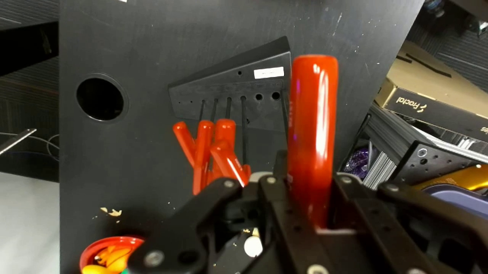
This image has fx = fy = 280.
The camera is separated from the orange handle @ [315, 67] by 120 mm.
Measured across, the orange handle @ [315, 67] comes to 21 mm.
